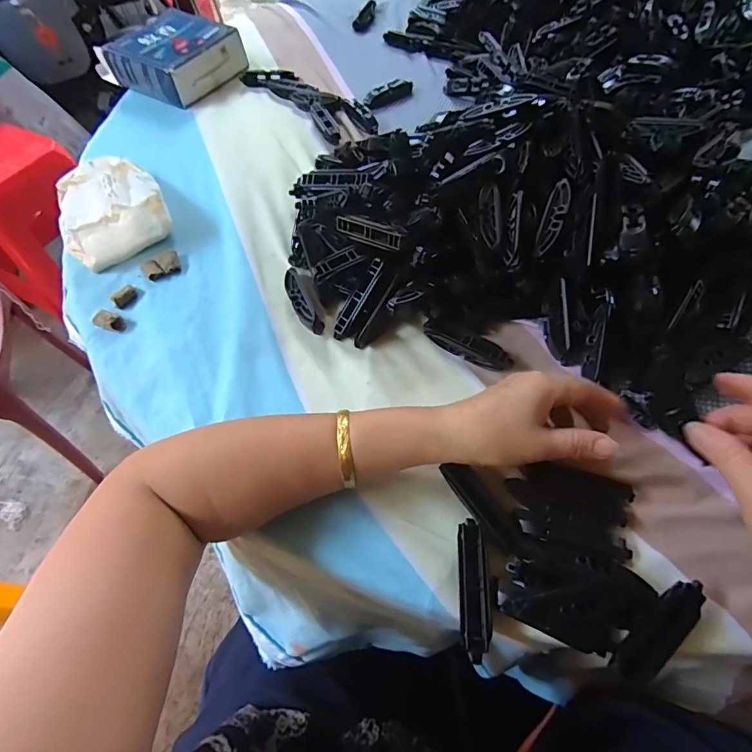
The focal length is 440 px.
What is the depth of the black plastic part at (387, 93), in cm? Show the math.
Edge pixels: (362, 103), (413, 84)
Physical size ≈ 7.4 cm
Apparent size = √((413 - 362)² + (103 - 84)²) = 54 px
Distance from the camera = focal length × physical size / apparent size = 440 × 7.4 / 54 = 60.3 cm
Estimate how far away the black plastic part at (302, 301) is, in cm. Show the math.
Edge pixels: (293, 267), (316, 334)
Physical size ≈ 6.7 cm
Apparent size = √((316 - 293)² + (334 - 267)²) = 71 px
Distance from the camera = focal length × physical size / apparent size = 440 × 6.7 / 71 = 41.5 cm
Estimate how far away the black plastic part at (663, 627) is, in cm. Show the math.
Edge pixels: (700, 584), (621, 679)
Physical size ≈ 7.5 cm
Apparent size = √((700 - 621)² + (679 - 584)²) = 124 px
Distance from the camera = focal length × physical size / apparent size = 440 × 7.5 / 124 = 26.6 cm
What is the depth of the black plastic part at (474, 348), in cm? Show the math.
Edge pixels: (424, 324), (512, 368)
Physical size ≈ 8.6 cm
Apparent size = √((512 - 424)² + (368 - 324)²) = 98 px
Distance from the camera = focal length × physical size / apparent size = 440 × 8.6 / 98 = 38.6 cm
